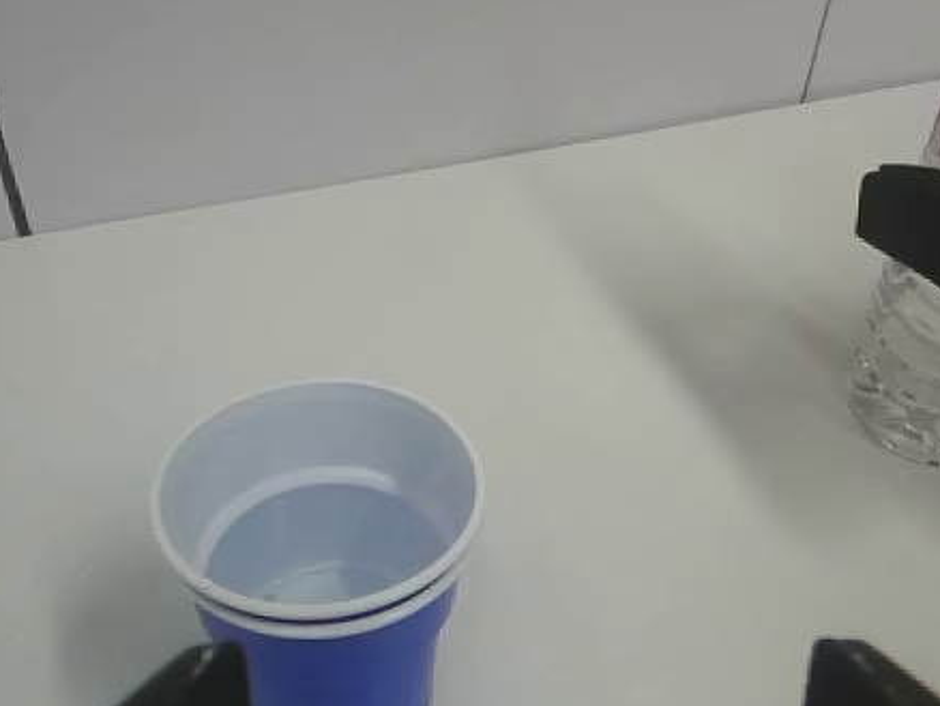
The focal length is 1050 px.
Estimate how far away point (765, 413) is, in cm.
39.0
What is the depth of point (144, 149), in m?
0.434
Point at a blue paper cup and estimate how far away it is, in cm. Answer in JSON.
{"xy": [320, 501], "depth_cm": 28.8}
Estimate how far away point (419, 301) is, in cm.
43.0
